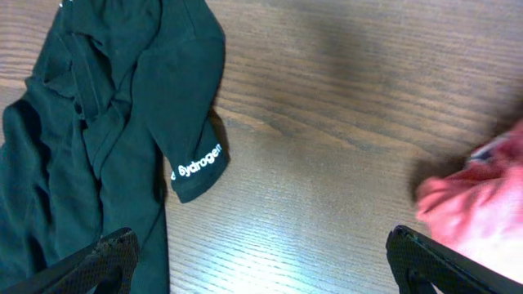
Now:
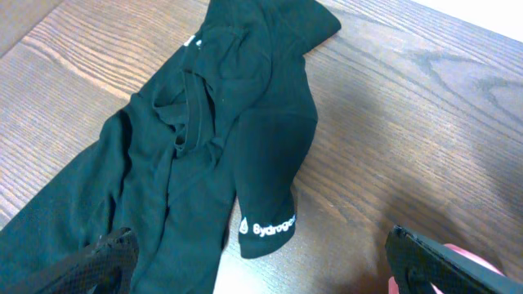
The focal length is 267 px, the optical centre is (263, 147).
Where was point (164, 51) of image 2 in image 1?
[45, 22]
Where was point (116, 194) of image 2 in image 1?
[43, 184]
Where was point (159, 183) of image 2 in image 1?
[78, 158]
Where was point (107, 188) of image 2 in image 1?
[31, 181]
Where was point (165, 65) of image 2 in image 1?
[48, 36]
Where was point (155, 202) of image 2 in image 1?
[81, 179]
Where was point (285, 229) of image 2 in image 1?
[211, 161]
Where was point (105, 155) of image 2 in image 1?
[18, 150]
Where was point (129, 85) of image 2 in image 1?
[21, 71]
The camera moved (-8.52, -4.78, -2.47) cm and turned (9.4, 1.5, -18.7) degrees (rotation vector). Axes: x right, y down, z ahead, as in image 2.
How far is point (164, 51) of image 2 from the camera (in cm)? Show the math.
Match in image 1: (45, 22)
Lens distortion: small
Without the rotation = (45, 22) rotated by (-9.4, -1.5, 18.7) degrees = (93, 11)
Parallax in x = 93 - 164 = -71 px
Pixels from centre = 93 - 263 = -170 px
Depth = (focal length * move right - pixels from centre * move ahead) / parallax = (267 * (-8.52) - (-170) * (-2.47)) / (-71) = (-2274.84 - 419.9) / (-71) = -2694.74 / (-71) = 38.0 cm
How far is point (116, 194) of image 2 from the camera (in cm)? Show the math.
Match in image 1: (43, 184)
Lens distortion: small
Without the rotation = (43, 184) rotated by (-9.4, -1.5, 18.7) degrees = (20, 153)
Parallax in x = 20 - 116 = -96 px
Pixels from centre = 20 - 263 = -243 px
Depth = (focal length * move right - pixels from centre * move ahead) / parallax = (267 * (-8.52) - (-243) * (-2.47)) / (-96) = (-2274.84 - 600.21) / (-96) = -2875.05 / (-96) = 29.9 cm
